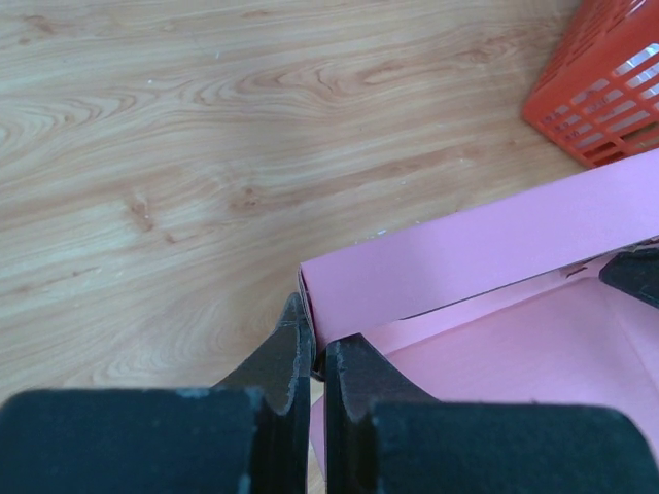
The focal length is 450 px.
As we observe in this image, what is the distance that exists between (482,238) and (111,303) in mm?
320

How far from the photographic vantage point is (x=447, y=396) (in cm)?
17.9

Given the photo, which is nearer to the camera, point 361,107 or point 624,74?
point 624,74

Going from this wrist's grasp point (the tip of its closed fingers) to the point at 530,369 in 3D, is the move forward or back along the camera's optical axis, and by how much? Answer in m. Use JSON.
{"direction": "forward", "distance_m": 0.031}

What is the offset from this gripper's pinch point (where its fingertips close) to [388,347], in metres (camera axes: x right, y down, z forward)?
(0.027, 0.022, 0.032)

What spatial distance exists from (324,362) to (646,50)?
0.378 meters

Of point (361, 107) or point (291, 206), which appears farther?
point (361, 107)

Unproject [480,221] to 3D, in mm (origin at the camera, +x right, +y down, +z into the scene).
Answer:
(39, -7, 116)

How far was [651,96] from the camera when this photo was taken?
34.9 cm

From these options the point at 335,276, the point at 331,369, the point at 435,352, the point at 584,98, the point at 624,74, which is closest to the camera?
the point at 331,369

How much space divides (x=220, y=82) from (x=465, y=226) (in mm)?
343

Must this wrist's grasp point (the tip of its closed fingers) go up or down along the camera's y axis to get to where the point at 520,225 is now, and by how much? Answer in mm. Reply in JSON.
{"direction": "up", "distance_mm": 24}

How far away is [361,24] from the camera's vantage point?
44.2cm

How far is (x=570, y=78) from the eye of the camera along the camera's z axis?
1.268 feet

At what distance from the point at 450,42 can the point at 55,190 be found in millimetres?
400

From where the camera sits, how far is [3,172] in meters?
0.344

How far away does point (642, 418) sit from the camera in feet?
0.561

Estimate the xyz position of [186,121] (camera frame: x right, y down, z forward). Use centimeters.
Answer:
(-12.4, -10.9, 38.5)

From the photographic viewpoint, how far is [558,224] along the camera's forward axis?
0.114 metres

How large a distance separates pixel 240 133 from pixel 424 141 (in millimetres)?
178

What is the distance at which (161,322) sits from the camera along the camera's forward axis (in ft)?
1.167

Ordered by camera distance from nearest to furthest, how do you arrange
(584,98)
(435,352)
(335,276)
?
(335,276)
(435,352)
(584,98)

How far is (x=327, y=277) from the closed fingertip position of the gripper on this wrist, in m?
0.041

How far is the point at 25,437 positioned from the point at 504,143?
49.0 cm

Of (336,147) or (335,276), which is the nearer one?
(335,276)

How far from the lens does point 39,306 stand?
1.103 feet

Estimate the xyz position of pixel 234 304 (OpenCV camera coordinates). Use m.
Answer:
(-0.080, 0.048, 0.372)
